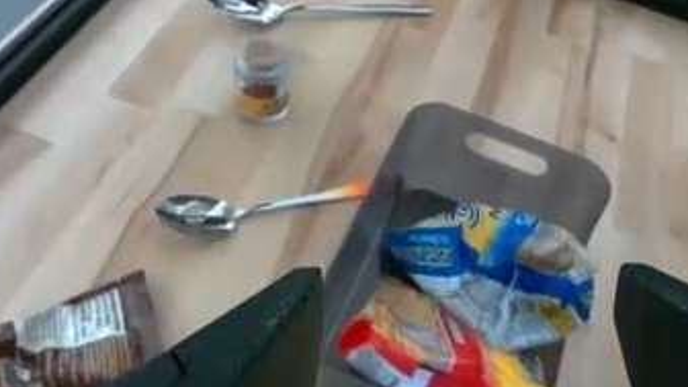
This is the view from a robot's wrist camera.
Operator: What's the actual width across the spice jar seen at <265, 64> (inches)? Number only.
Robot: 1.4
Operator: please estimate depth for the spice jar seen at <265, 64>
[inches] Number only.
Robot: 18.4
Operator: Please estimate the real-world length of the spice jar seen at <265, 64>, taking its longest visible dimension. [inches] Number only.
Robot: 2.4
